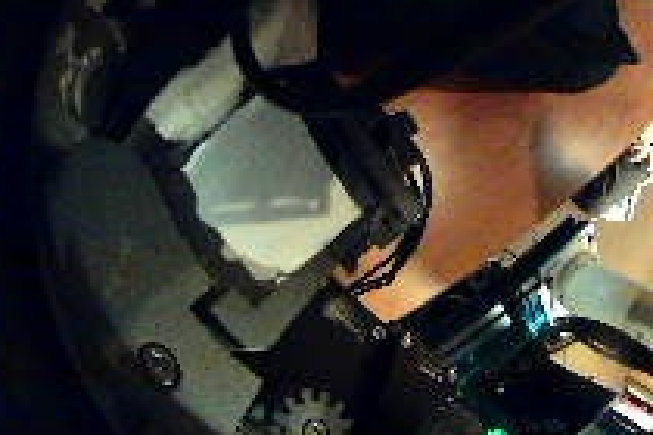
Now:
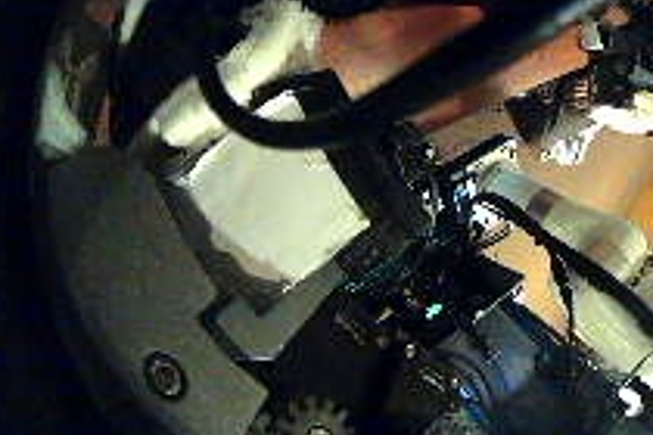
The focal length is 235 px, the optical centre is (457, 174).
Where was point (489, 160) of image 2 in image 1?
[567, 255]
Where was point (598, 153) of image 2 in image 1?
[645, 201]
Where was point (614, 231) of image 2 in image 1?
out of view
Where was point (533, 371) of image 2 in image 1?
out of view
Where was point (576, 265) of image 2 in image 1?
out of view
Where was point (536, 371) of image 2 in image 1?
out of view
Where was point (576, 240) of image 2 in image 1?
out of view
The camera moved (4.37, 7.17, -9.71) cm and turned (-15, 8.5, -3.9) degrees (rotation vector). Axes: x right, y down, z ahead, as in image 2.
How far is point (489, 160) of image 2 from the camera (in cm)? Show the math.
In image 1: (567, 255)
Lens distortion: too large to triangulate
Depth ≈ 47.3 cm
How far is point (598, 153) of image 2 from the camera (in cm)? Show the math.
In image 1: (645, 201)
Lens distortion: too large to triangulate
Depth ≈ 241.0 cm
